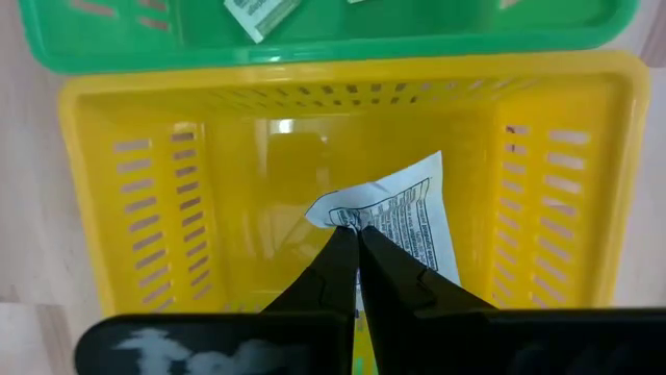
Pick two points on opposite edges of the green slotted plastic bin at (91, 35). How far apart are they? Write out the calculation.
Physical size ≈ 15.8 cm
Opposite edges: (28, 36), (612, 36)
Size in the image = 612 - 28 = 584 px
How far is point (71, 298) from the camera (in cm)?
18.5
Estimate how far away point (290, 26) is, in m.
0.135
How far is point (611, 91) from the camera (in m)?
0.095
